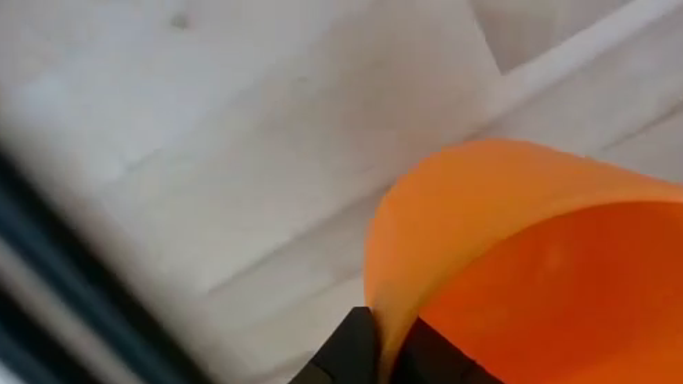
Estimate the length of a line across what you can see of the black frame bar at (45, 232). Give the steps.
Physical size ≈ 2.3 cm
Edges: (20, 256), (61, 219)
Apparent size = √((61 - 20)² + (256 - 219)²) = 55 px
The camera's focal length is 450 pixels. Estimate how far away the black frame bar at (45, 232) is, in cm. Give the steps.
Distance = focal length × physical size / apparent size = 450 × 2.3 / 55 = 18.8 cm
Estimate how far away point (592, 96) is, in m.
0.169
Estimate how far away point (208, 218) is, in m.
0.198
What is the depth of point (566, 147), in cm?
17.8
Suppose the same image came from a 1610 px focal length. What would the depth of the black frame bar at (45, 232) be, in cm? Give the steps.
Distance = focal length × physical size / apparent size = 1610 × 2.3 / 55 = 67.3 cm
